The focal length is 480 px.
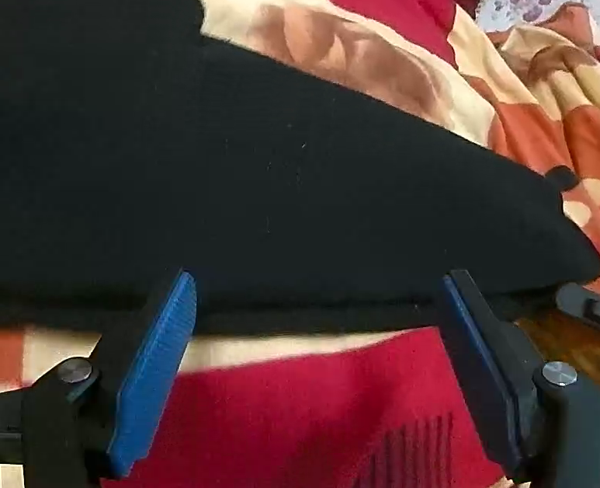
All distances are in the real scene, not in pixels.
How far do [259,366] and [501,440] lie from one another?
124 millimetres

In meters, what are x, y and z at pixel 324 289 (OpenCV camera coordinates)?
(0.010, 0.019, 0.201)

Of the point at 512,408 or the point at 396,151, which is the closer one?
the point at 512,408

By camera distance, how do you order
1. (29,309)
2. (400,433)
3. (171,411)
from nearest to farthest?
(29,309) → (171,411) → (400,433)

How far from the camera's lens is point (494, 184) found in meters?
0.270

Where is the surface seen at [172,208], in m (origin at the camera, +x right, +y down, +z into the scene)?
(-0.047, -0.012, 0.172)

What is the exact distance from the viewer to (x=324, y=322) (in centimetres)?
20.0

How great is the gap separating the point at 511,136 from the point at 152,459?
0.380 meters

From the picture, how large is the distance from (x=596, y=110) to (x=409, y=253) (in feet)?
1.014

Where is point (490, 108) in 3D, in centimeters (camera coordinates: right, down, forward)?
(15.7, -10.8, 35.9)

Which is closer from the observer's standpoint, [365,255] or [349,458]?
[349,458]

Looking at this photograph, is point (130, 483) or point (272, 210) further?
point (272, 210)

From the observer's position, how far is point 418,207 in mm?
243

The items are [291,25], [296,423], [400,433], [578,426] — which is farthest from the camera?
[291,25]

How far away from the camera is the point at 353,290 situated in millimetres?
210

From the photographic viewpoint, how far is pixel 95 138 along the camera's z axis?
0.159 m

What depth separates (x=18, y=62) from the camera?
14.2 centimetres

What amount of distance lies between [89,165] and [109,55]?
0.048 metres

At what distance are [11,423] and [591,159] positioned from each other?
0.471m

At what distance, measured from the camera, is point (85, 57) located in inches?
6.35

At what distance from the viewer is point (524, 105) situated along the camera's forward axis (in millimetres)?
414

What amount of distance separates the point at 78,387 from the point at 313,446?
5.20 inches

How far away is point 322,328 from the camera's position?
0.201 meters
